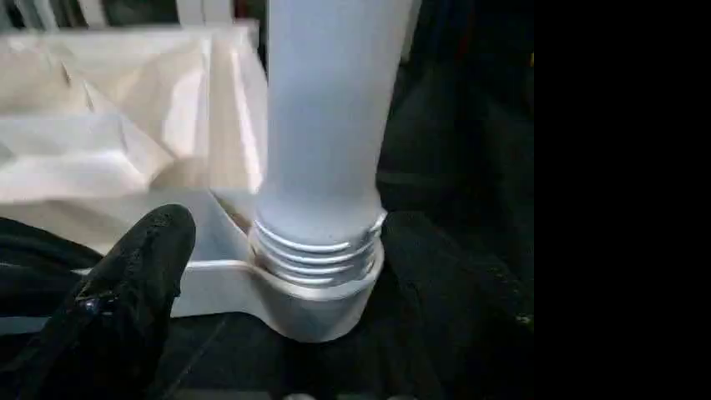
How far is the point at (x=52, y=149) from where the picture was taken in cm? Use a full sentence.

The camera sees the point at (x=52, y=149) at a depth of 25.9 centimetres.

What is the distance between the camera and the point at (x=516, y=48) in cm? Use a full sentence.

From the lens, the point at (x=516, y=48) is about 49.4 centimetres away.

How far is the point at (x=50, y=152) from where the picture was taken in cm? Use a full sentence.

The camera sees the point at (x=50, y=152) at a depth of 25.9 centimetres.

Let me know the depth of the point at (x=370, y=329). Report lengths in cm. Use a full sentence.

The distance between the lens and the point at (x=370, y=329) is 15.3 centimetres.

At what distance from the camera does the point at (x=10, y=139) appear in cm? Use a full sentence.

In this image, the depth of the point at (x=10, y=139) is roughly 26.0 centimetres.

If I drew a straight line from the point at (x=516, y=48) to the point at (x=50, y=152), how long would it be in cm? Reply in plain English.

Straight-line distance, the point at (x=516, y=48) to the point at (x=50, y=152): 62.9 centimetres.

